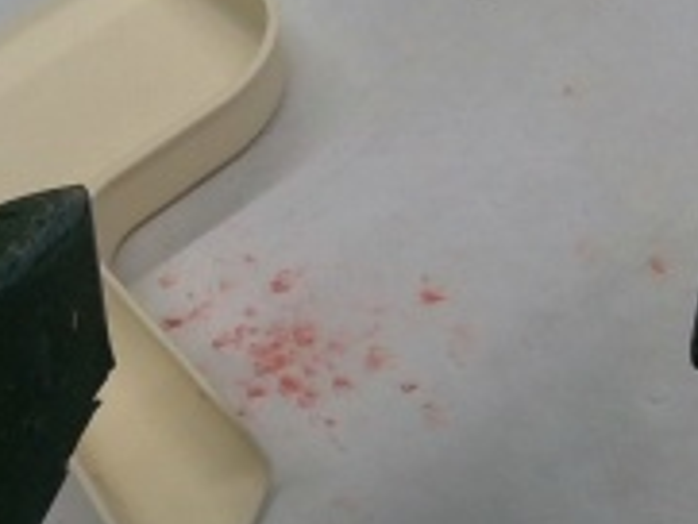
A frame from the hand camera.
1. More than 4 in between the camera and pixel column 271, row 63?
Yes.
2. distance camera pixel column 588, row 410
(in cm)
Approximately 15.3 cm.
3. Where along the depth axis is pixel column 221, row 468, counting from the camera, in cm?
Approximately 15.8 cm.
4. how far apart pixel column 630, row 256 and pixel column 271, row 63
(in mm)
Approximately 94 mm.
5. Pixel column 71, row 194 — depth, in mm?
Approximately 103 mm.
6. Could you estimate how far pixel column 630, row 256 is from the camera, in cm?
Approximately 17.1 cm.
